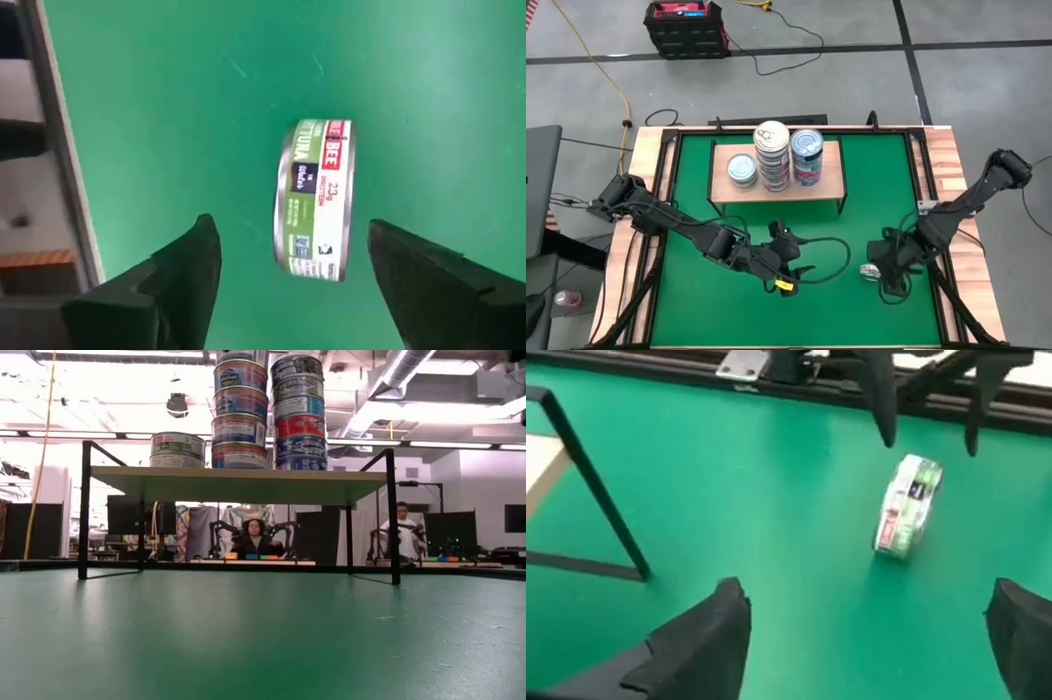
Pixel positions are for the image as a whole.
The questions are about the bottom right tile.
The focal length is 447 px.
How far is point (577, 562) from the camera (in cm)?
38.1
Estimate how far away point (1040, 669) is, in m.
0.08
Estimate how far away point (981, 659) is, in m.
0.33
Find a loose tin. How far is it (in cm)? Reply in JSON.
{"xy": [909, 508], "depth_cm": 34.1}
